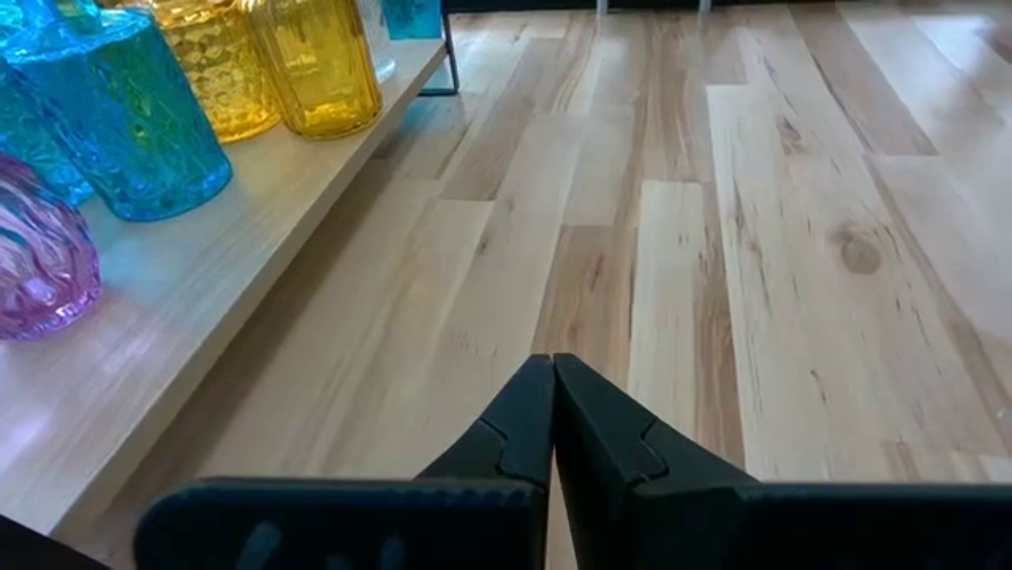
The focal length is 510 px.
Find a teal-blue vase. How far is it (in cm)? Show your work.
Position in the image: (89, 56)
Endpoints: (54, 135), (177, 63)
Size in pixels = √((177 - 54)² + (135 - 63)²) = 143 px
Actual size ≈ 6.2 cm
Distance from the camera = focal length × actual size / size in pixels = 510 × 6.2 / 143 = 22.1 cm
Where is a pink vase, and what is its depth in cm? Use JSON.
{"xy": [51, 287], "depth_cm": 19.8}
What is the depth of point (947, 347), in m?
0.213
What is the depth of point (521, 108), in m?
0.410
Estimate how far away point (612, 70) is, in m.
0.446
